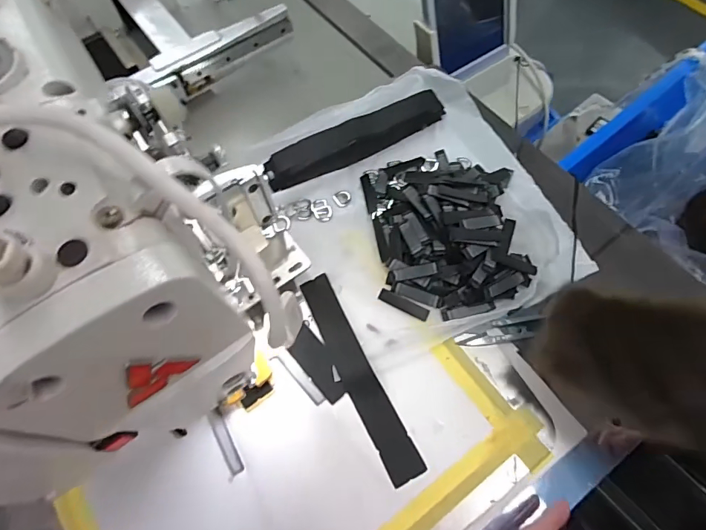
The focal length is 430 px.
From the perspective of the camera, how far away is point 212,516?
35.8 cm

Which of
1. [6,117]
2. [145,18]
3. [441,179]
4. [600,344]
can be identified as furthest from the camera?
[145,18]

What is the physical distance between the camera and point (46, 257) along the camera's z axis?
0.536 feet

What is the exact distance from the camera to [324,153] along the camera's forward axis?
488mm

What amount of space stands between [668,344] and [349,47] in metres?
0.527

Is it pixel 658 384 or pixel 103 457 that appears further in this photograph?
pixel 103 457

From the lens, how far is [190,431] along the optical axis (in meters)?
0.379

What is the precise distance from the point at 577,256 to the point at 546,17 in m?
2.026

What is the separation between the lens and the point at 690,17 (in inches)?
65.53

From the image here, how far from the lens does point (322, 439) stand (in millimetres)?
377

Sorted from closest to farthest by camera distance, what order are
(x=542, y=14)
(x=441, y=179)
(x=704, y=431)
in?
1. (x=704, y=431)
2. (x=441, y=179)
3. (x=542, y=14)

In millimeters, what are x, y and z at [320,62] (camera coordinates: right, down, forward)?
(-46, -285, 609)

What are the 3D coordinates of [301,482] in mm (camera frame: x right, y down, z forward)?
(-44, 183, 364)

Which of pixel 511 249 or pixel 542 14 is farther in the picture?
pixel 542 14

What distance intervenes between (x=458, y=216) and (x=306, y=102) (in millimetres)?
335

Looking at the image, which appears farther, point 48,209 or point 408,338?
point 408,338

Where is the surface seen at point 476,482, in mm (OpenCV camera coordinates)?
(103, 181, 359)

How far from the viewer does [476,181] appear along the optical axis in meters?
0.453

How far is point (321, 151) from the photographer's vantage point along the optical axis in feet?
1.596

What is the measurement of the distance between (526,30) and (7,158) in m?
2.344

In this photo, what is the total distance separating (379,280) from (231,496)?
0.231 metres

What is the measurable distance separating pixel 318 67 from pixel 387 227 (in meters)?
0.301

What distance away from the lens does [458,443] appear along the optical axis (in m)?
0.372
